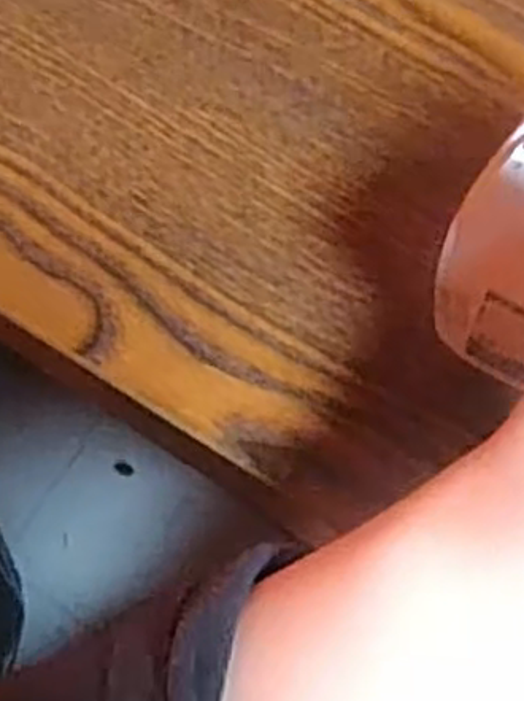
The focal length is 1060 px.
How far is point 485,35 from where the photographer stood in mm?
356

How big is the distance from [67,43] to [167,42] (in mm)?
34

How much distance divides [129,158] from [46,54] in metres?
0.050

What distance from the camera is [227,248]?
0.328 meters

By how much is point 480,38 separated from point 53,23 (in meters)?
0.146

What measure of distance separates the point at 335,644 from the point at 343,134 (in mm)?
193

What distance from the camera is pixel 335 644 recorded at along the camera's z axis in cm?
19.4

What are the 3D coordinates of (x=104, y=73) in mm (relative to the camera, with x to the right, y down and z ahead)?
(-53, -93, 350)

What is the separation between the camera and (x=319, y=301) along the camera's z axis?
1.057 feet

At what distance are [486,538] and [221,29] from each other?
0.743 ft

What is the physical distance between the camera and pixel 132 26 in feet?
1.173

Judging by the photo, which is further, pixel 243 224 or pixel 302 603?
pixel 243 224

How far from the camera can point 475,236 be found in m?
0.247

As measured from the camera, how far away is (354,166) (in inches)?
13.30

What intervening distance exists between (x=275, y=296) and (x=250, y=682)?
0.484 feet

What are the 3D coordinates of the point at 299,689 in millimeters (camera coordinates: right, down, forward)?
(6, 59, 193)

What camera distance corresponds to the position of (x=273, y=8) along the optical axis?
1.179 ft

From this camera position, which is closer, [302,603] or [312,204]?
[302,603]

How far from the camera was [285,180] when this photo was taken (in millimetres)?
337

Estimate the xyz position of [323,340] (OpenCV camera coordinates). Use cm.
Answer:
(1.8, -0.3, 31.8)
